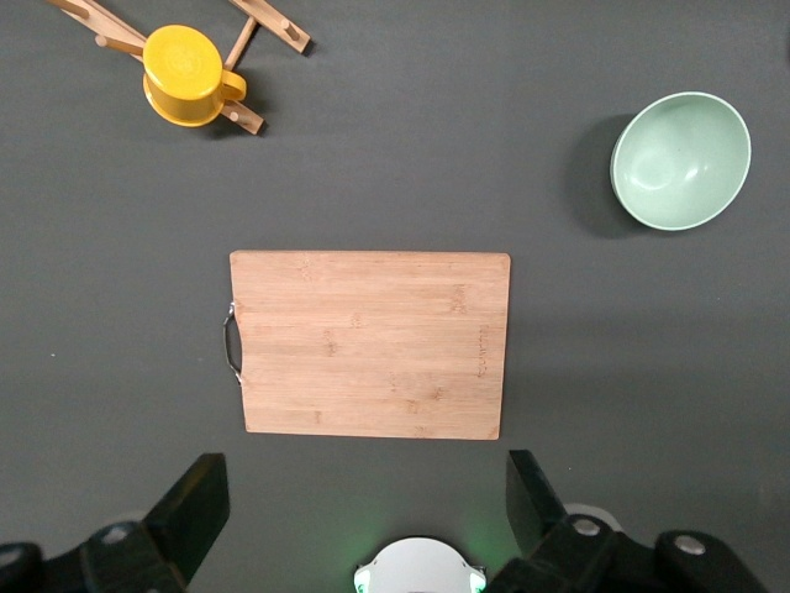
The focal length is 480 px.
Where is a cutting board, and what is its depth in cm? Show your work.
Pixel: (370, 344)
Endpoints: (241, 342), (505, 347)
Apparent size = √((505 - 241)² + (347 - 342)²) = 264 px
True size ≈ 32.6 cm
Depth = focal length · true size / apparent size = 480 · 32.6 / 264 = 59.3 cm
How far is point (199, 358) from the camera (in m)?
0.616
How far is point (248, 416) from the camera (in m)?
0.622
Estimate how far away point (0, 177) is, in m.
0.571
